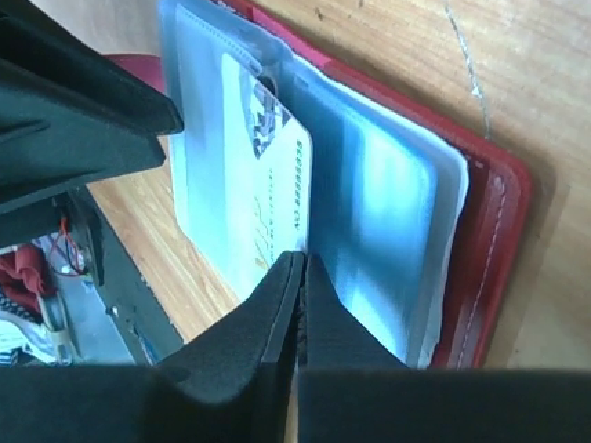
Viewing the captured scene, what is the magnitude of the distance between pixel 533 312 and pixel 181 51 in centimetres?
13.5

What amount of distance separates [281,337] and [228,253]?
11.6 cm

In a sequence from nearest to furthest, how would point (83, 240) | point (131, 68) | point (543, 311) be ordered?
point (543, 311) → point (131, 68) → point (83, 240)

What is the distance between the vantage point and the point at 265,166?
156 mm

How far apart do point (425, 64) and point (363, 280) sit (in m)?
0.053

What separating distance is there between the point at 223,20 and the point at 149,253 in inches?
8.59

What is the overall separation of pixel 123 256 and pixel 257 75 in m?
0.304

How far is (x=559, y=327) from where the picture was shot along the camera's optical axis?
11.1 centimetres

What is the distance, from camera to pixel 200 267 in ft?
0.947

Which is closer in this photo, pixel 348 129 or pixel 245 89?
pixel 348 129

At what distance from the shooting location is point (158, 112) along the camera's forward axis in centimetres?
20.7

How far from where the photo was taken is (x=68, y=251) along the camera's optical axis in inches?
22.65

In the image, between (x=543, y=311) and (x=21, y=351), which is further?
(x=21, y=351)

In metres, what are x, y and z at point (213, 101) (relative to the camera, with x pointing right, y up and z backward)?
(-0.025, 0.037, -0.180)

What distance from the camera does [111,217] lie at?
0.428 m

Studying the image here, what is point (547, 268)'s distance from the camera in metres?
0.109

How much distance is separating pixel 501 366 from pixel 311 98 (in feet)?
0.245

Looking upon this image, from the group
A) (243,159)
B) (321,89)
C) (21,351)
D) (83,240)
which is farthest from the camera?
(21,351)

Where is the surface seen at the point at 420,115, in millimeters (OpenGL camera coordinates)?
(25, 22, -118)

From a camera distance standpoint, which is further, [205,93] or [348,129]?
[205,93]

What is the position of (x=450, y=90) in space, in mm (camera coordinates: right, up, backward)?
(31, 26, -116)

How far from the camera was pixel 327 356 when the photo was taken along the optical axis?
0.269 ft

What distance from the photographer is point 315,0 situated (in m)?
0.145
